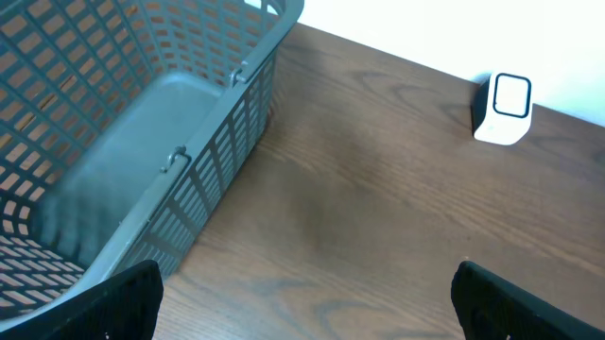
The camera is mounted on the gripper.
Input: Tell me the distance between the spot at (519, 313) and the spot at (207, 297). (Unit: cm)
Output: My estimate is 46.0 cm.
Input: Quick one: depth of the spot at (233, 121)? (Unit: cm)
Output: Maybe 34.1 cm.
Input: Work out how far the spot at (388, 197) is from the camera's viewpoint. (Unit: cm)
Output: 55.1 cm from the camera.
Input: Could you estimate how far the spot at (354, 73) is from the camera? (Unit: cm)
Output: I'd say 66.7 cm.
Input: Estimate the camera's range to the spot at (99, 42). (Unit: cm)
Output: Around 43.5 cm.
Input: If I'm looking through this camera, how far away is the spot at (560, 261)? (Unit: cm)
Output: Its depth is about 53.3 cm.
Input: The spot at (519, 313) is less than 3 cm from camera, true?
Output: nope
